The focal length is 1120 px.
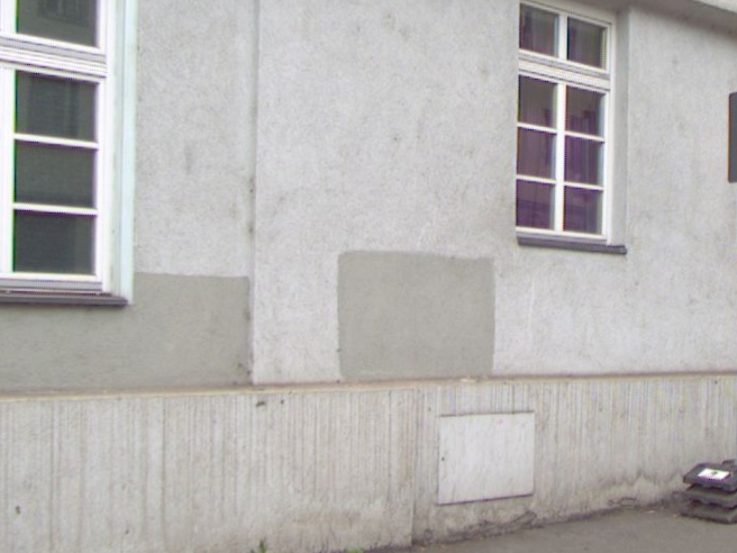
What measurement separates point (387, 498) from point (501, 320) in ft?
4.79

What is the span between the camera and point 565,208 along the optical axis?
25.5 ft

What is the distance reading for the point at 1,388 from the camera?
209 inches

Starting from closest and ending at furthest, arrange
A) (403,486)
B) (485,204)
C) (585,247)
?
(403,486), (485,204), (585,247)

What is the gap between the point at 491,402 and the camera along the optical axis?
6.96m

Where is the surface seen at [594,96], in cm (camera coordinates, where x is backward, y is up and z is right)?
(-823, 128, 168)

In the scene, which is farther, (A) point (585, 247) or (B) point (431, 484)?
(A) point (585, 247)

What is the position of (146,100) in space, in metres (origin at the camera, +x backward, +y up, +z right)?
(-5.77, 0.85, -1.12)

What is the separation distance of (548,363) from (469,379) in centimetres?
82

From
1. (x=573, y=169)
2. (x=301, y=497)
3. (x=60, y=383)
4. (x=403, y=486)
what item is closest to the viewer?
(x=60, y=383)

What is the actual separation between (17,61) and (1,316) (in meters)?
1.18

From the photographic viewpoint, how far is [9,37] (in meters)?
5.46

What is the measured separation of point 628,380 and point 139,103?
3.91 m

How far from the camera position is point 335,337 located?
638 centimetres

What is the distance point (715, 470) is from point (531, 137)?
258 cm

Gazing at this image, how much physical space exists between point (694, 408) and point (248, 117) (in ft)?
13.5

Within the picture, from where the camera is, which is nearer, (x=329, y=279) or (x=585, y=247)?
(x=329, y=279)

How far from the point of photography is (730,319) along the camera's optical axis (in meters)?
8.64

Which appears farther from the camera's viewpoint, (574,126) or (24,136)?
(574,126)

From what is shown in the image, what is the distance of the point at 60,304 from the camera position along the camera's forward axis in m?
5.47

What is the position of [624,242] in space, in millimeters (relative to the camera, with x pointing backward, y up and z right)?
(-7773, 228, 1801)

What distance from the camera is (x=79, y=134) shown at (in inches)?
224

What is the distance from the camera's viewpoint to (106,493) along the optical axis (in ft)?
17.7
